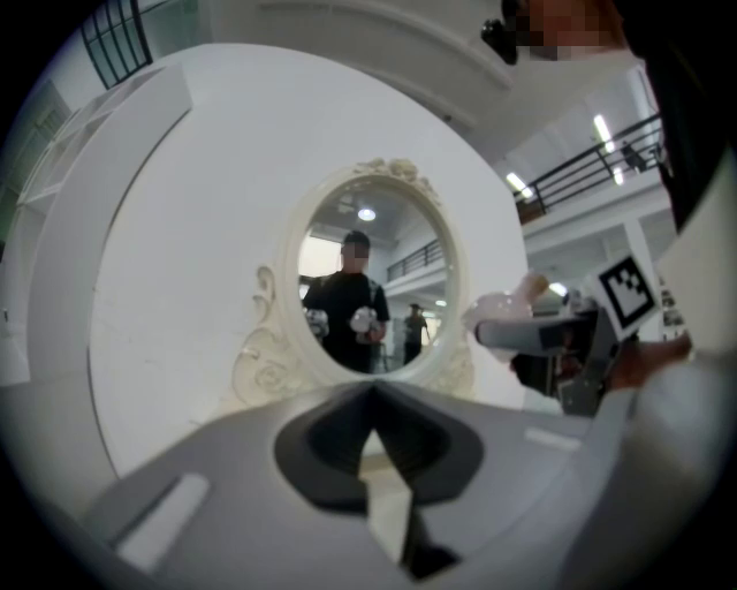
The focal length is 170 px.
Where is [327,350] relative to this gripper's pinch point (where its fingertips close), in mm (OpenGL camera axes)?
(-104, -74, -270)

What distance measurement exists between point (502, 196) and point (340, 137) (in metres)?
0.933

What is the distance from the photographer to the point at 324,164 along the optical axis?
1.385 feet

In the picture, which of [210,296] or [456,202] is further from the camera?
[456,202]

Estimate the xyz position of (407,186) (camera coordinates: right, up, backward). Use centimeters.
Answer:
(11.6, 34.1, -48.5)

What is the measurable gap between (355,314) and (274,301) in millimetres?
187

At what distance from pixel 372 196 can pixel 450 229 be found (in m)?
0.269

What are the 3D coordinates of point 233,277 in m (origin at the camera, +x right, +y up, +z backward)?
(-0.289, 0.038, -0.312)

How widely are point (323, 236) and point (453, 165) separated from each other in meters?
0.681

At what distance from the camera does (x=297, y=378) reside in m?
0.325

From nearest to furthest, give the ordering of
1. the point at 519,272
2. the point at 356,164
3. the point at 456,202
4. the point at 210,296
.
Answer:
the point at 210,296, the point at 356,164, the point at 456,202, the point at 519,272

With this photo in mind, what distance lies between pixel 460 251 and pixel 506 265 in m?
0.331

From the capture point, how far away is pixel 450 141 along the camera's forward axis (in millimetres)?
676

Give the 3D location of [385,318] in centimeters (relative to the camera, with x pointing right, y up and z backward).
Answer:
(4.0, -6.2, -45.0)

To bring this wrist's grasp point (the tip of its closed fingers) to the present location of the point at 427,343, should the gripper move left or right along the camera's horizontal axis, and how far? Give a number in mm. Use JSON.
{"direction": "right", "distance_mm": 160}

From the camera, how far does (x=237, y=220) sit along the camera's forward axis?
1.093 feet

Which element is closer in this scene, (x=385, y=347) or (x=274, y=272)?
(x=274, y=272)

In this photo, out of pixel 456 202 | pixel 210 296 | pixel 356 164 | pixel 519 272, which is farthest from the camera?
pixel 519 272

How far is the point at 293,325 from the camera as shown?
32.8 centimetres

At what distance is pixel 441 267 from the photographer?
531 millimetres

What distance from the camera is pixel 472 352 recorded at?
493mm

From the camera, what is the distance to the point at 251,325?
0.310 m

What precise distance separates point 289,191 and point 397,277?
0.366 metres

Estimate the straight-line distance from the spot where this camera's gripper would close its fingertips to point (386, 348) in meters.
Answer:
0.341

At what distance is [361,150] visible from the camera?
47.2 centimetres

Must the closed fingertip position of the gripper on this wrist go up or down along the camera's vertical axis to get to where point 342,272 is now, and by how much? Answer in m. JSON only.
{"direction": "up", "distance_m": 0.109}

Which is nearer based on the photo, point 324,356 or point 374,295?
point 324,356
